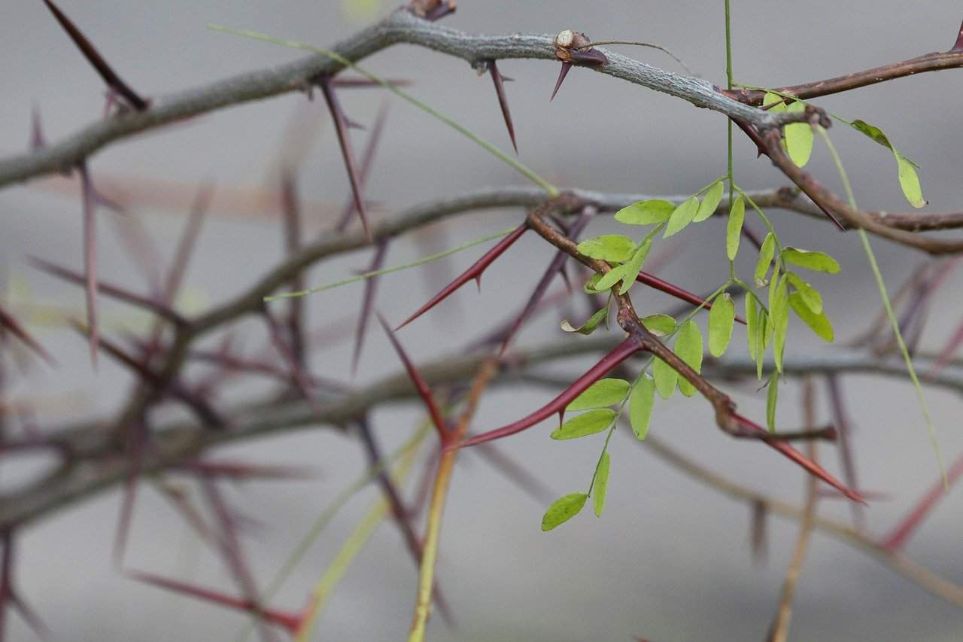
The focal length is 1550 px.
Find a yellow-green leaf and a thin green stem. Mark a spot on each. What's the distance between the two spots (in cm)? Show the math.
Yellow-green leaf: pixel (601, 484), depth ≈ 40.1 cm
Thin green stem: pixel (888, 311), depth ≈ 39.3 cm
Gap across the image ≈ 8.5 cm
Depth gap = 40.1 - 39.3 = 0.8 cm
Distance = sqrt(gap across the image^2 + depth gap^2) = sqrt(8.5^2 + 0.8^2) = 8.5 cm
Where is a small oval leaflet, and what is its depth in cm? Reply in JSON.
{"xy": [600, 395], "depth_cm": 40.5}
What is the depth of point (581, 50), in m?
0.402
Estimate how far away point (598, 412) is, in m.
0.406
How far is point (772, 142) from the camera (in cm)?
36.4
